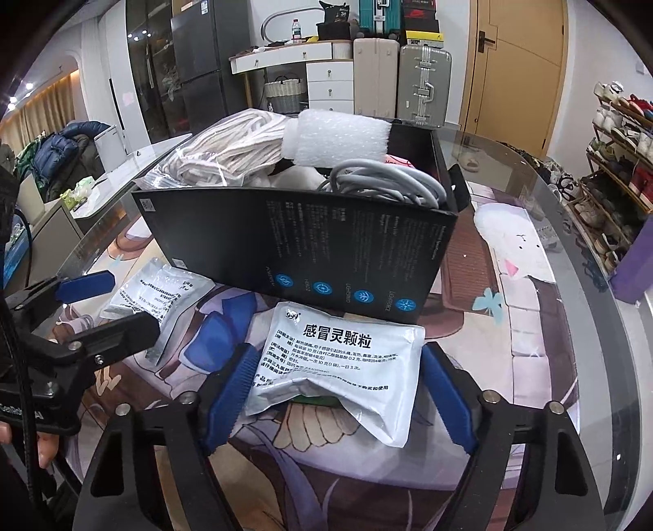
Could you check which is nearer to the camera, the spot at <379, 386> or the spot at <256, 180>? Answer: the spot at <379, 386>
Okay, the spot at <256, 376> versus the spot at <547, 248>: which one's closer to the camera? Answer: the spot at <256, 376>
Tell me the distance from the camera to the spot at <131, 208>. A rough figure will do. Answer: 25 cm
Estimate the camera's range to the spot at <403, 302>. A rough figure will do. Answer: 12 cm
